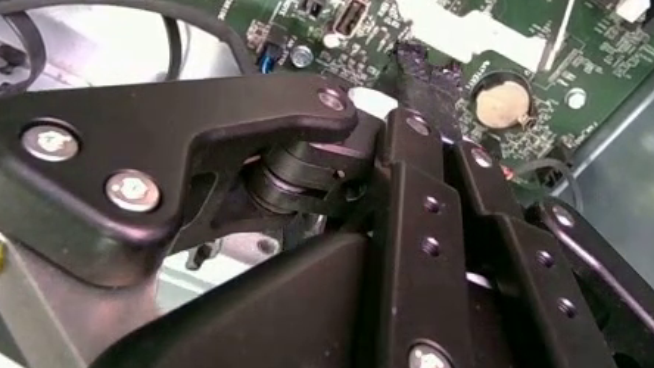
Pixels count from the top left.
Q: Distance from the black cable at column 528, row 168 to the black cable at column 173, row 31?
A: Approximately 14.0 cm.
